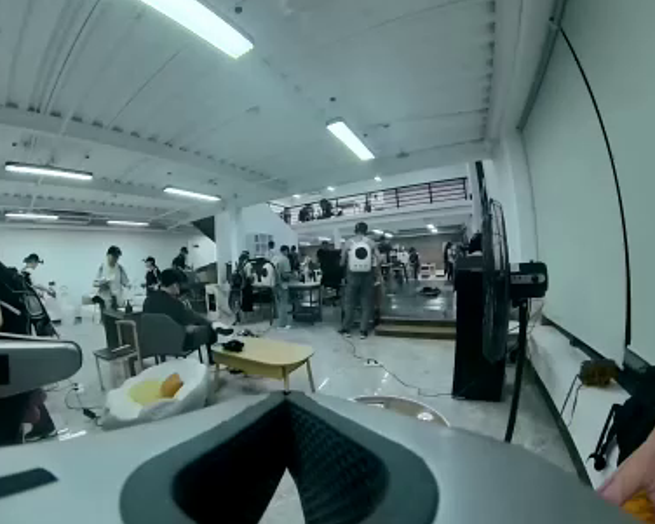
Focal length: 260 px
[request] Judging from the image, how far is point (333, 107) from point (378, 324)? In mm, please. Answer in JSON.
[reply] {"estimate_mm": 3358}
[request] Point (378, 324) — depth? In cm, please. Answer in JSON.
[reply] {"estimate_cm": 441.4}
